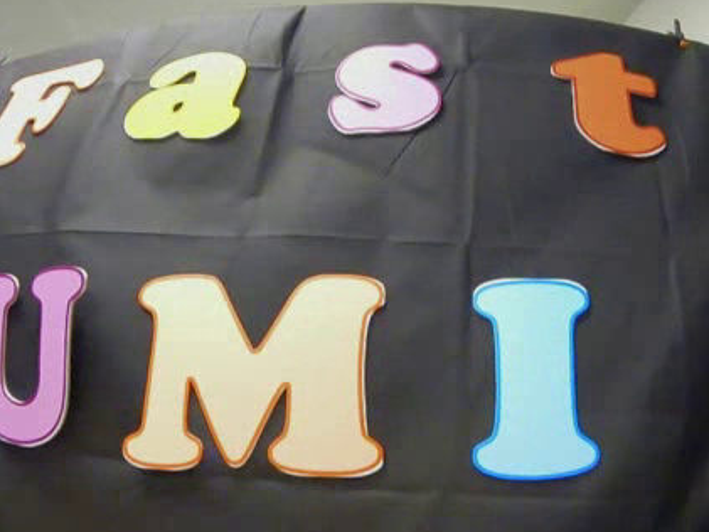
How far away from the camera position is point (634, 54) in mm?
957

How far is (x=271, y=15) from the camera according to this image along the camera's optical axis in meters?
1.073

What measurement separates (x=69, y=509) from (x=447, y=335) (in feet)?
2.153

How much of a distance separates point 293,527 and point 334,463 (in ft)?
0.391

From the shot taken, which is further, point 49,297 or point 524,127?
point 524,127

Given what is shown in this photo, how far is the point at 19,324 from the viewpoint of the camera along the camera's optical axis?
0.787 m

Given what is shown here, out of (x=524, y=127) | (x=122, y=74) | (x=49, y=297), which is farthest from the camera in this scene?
(x=122, y=74)

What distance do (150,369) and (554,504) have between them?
0.623 metres

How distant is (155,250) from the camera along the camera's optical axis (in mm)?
827

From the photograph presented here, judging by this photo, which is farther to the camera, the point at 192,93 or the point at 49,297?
the point at 192,93

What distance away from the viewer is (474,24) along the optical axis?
3.317ft

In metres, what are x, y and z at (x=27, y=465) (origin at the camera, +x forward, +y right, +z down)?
(0.700, -0.539, 0.321)

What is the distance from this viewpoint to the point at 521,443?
67.4cm

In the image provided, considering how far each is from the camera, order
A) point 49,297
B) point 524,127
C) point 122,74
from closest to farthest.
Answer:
point 49,297, point 524,127, point 122,74

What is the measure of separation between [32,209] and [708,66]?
4.539 ft

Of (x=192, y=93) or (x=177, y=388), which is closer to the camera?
(x=177, y=388)

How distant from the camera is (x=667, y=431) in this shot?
65.1 cm

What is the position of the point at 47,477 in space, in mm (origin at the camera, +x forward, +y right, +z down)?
(693, -497, 338)

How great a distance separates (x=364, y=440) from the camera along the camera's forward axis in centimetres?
70.0

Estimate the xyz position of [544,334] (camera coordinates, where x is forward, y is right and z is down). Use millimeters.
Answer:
(735, 273, 105)

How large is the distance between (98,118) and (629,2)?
7.757 ft

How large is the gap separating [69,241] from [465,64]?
788 mm

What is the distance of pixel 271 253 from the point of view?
2.698 feet
